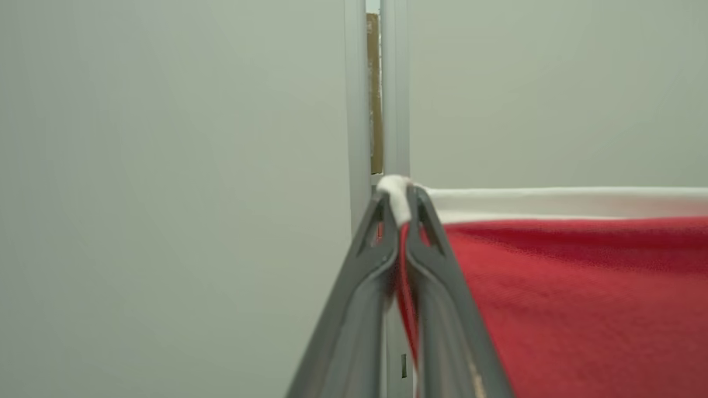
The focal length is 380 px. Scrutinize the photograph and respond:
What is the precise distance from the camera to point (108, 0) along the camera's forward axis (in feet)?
1.509

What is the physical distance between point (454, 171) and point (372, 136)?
0.441 ft

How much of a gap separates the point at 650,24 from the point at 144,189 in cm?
86.3

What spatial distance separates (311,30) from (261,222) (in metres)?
0.267

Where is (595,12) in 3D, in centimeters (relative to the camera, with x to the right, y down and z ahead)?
(41.4, -32.1, 59.2)

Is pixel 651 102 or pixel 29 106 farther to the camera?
pixel 651 102

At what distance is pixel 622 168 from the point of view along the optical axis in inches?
24.48

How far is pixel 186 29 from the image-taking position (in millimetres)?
480

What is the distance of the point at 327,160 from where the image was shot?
0.526 m

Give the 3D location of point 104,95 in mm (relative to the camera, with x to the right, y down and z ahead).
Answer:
(-298, -125, 468)

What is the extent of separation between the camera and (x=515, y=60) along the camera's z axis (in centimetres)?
56.7

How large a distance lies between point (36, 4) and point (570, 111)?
75.1 cm

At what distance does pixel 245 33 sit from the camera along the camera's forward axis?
49.4cm

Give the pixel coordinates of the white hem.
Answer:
(629, 202)

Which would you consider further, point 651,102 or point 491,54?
point 651,102

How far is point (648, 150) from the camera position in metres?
0.633

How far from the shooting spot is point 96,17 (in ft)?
1.506

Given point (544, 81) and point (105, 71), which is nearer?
point (105, 71)
